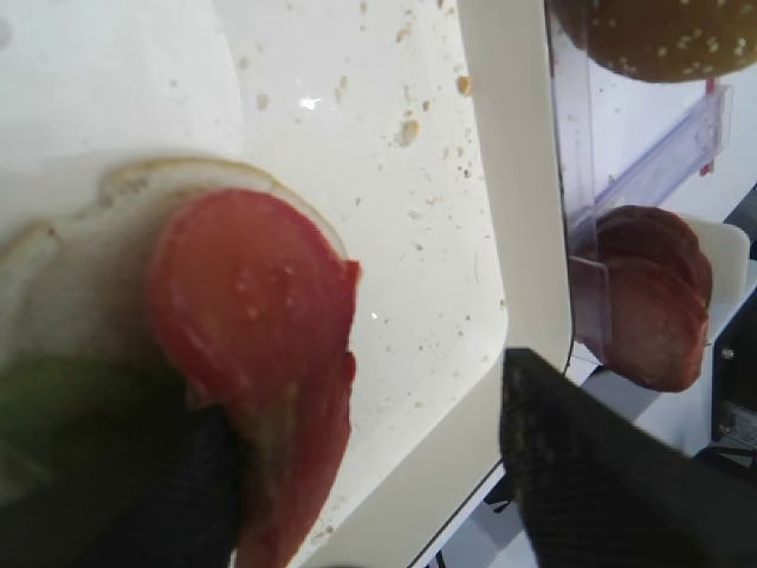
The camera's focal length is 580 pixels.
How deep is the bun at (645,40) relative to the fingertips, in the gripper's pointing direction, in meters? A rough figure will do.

Approximately 0.07 meters.

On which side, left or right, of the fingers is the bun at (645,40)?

Right.

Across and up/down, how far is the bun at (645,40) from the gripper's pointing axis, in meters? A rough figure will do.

0.07 meters right / 0.07 meters up.

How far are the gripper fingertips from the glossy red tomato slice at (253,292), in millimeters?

Approximately 36 millimeters.

